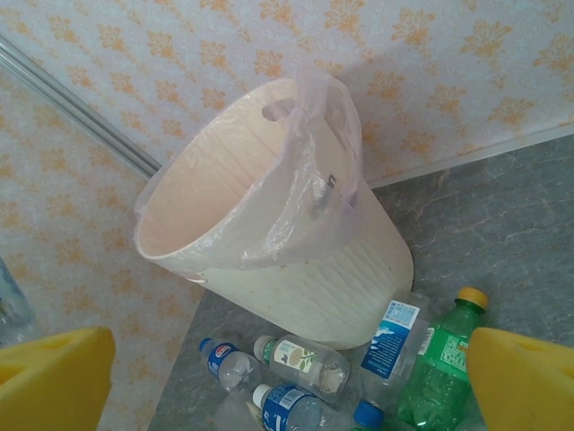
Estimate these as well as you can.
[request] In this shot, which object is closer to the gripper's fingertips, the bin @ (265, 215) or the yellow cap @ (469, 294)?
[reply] The bin
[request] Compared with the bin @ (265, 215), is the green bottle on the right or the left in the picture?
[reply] Right
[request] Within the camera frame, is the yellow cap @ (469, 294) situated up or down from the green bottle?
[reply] Up
